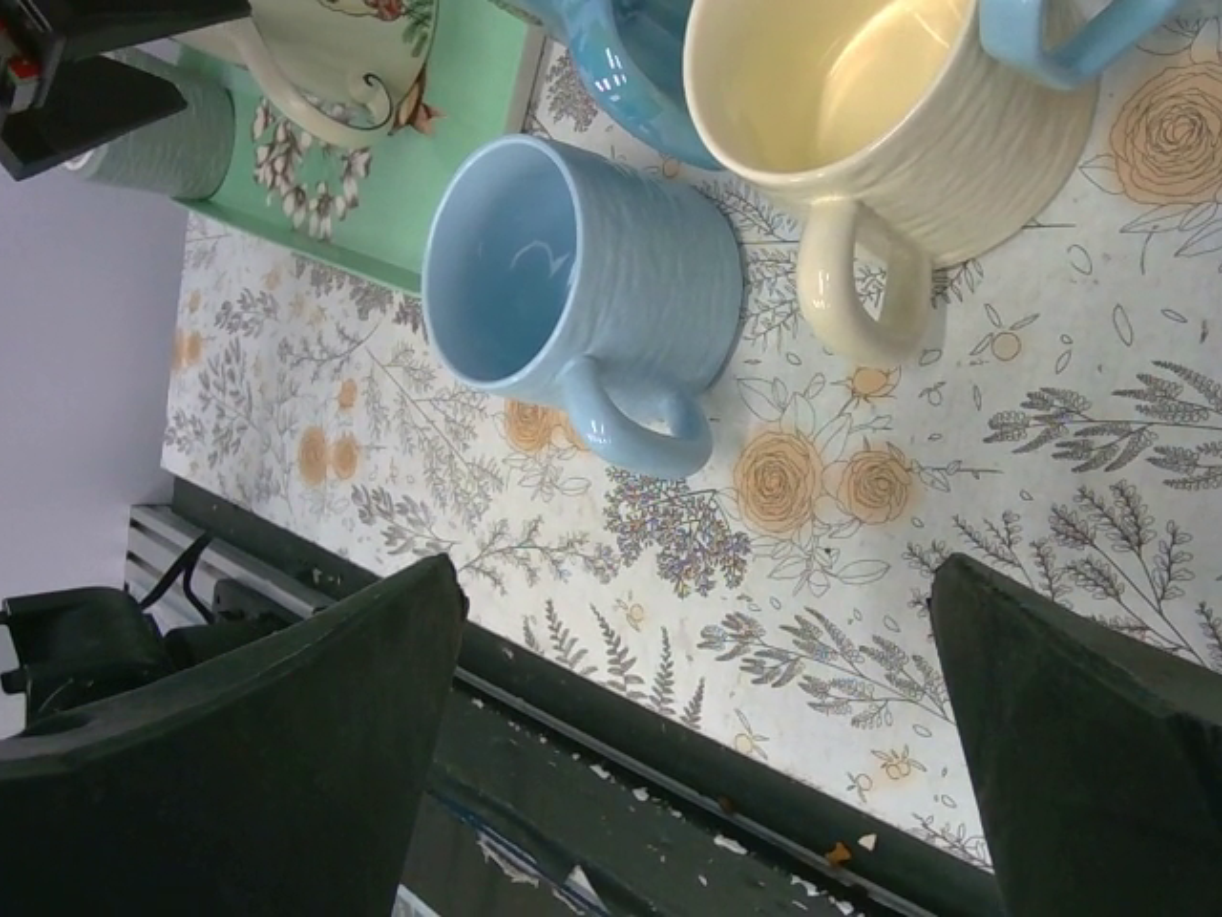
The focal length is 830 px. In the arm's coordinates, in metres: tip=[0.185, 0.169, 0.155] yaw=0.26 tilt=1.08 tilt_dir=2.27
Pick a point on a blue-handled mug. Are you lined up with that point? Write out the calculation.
Blue-handled mug: pixel (1064, 65)
Where the gripper would land, going straight down: (993, 541)
Error right in the image ≈ 0.044 m
Error up in the image ≈ 0.115 m
Image right, in the arm's axes = (cos(yaw), sin(yaw)) = (cos(0.26), sin(0.26)) = (0.966, 0.257)
Image up, in the arm's axes = (-sin(yaw), cos(yaw)) = (-0.257, 0.966)
Move = error right · image right + error up · image up = 0.044 · (0.966, 0.257) + 0.115 · (-0.257, 0.966) = (0.013, 0.122) m
Target = tip + move = (0.185, 0.169) + (0.013, 0.122) = (0.198, 0.291) m
Length of the move = √(0.013² + 0.122²) = 0.123 m
Lined up (within 0.02 m)? 0.123 ≥ 0.02, so no
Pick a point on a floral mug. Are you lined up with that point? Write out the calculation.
Floral mug: pixel (335, 48)
Where the gripper would land, going straight down: (993, 541)
Error right in the image ≈ -0.325 m
Error up in the image ≈ 0.258 m
Image right, in the arm's axes = (cos(yaw), sin(yaw)) = (cos(0.26), sin(0.26)) = (0.966, 0.257)
Image up, in the arm's axes = (-sin(yaw), cos(yaw)) = (-0.257, 0.966)
Move = error right · image right + error up · image up = -0.325 · (0.966, 0.257) + 0.258 · (-0.257, 0.966) = (-0.380, 0.166) m
Target = tip + move = (0.185, 0.169) + (-0.380, 0.166) = (-0.195, 0.335) m
Length of the move = √((-0.380)² + 0.166²) = 0.415 m
Lined up (within 0.02 m)? 0.415 ≥ 0.02, so no
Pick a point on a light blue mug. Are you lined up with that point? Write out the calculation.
Light blue mug: pixel (581, 272)
Where the gripper would land, going straight down: (993, 541)
Error right in the image ≈ -0.100 m
Error up in the image ≈ 0.088 m
Image right, in the arm's axes = (cos(yaw), sin(yaw)) = (cos(0.26), sin(0.26)) = (0.966, 0.257)
Image up, in the arm's axes = (-sin(yaw), cos(yaw)) = (-0.257, 0.966)
Move = error right · image right + error up · image up = -0.100 · (0.966, 0.257) + 0.088 · (-0.257, 0.966) = (-0.119, 0.059) m
Target = tip + move = (0.185, 0.169) + (-0.119, 0.059) = (0.066, 0.228) m
Length of the move = √((-0.119)² + 0.059²) = 0.133 m
Lined up (within 0.02 m)? 0.133 ≥ 0.02, so no
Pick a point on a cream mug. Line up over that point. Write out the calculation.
Cream mug: pixel (862, 113)
Where the gripper would land, going straight down: (993, 541)
Error right in the image ≈ -0.040 m
Error up in the image ≈ 0.151 m
Image right, in the arm's axes = (cos(yaw), sin(yaw)) = (cos(0.26), sin(0.26)) = (0.966, 0.257)
Image up, in the arm's axes = (-sin(yaw), cos(yaw)) = (-0.257, 0.966)
Move = error right · image right + error up · image up = -0.040 · (0.966, 0.257) + 0.151 · (-0.257, 0.966) = (-0.077, 0.136) m
Target = tip + move = (0.185, 0.169) + (-0.077, 0.136) = (0.108, 0.305) m
Length of the move = √((-0.077)² + 0.136²) = 0.156 m
Lined up before the move (within 0.02 m)? 0.156 ≥ 0.02, so no
